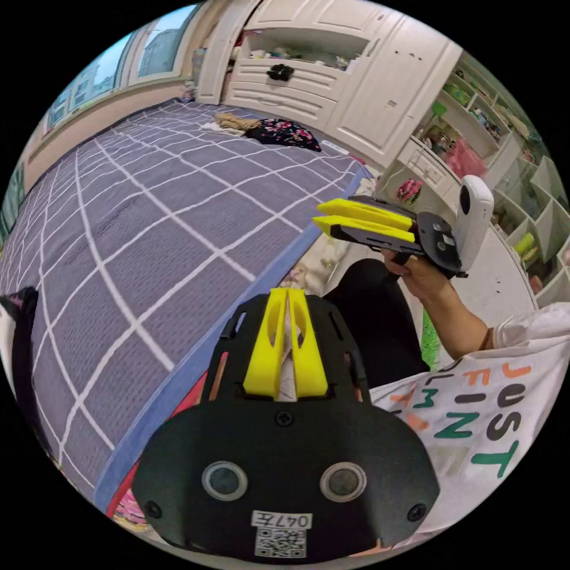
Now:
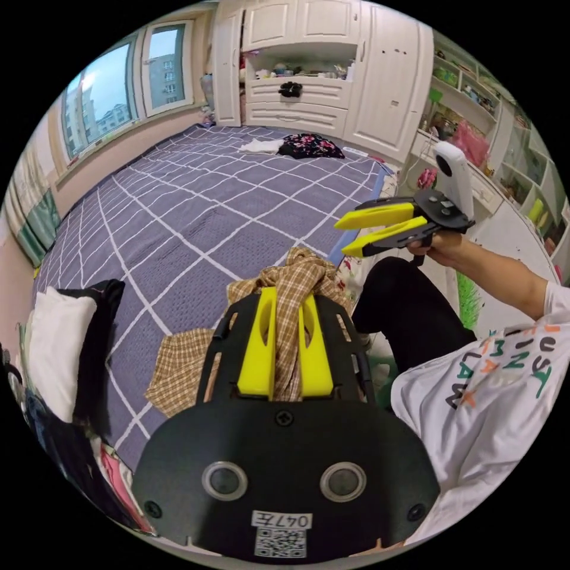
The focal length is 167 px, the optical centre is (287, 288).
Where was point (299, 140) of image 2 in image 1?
[273, 125]
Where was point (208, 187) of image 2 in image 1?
[145, 168]
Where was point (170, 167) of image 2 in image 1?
[125, 142]
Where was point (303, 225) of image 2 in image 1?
[234, 227]
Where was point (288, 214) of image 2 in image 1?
[220, 210]
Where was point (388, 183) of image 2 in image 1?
[364, 187]
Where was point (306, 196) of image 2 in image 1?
[255, 186]
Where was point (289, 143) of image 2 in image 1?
[260, 127]
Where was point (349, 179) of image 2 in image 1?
[318, 174]
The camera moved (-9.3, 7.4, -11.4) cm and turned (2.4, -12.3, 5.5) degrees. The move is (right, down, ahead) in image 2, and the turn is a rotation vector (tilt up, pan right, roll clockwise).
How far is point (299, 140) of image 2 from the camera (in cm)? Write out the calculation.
Same point in image 1: (273, 125)
Lens distortion: too large to triangulate
Depth by eye ≈ 79.9 cm
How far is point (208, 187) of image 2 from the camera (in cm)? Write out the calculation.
Same point in image 1: (145, 168)
Lens distortion: too large to triangulate
Depth by eye ≈ 54.5 cm
